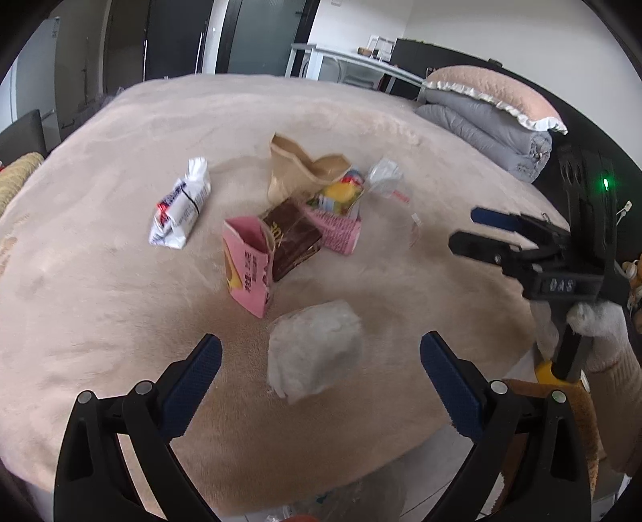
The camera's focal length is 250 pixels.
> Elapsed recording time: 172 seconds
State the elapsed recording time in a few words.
172 seconds
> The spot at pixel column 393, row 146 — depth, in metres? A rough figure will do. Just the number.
0.50
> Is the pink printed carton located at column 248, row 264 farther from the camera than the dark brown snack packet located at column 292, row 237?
no
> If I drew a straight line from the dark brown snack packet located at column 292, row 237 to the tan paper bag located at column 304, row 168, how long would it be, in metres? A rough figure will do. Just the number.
0.06
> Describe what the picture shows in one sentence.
Crumpled wrappers, packets and bits of plastic lie on a bed with a fuzzy beige cover, with black gripper jaws in the foreground and a gloved hand holding another gripper device at the right.
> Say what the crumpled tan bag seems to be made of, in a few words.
Brown paper
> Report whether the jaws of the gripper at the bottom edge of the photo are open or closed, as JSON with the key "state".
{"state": "open"}
